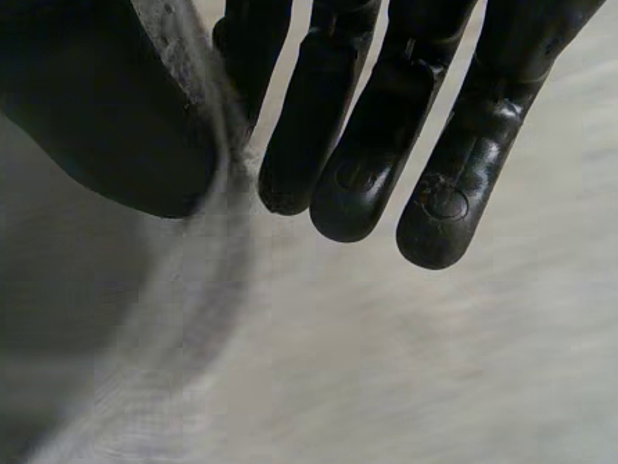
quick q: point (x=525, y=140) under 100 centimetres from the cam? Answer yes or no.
Yes.
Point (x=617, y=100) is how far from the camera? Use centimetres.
70.8
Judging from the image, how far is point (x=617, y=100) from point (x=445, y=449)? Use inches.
18.7
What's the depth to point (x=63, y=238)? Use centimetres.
56.2
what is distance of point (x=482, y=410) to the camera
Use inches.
23.8
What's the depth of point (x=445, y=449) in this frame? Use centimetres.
58.8
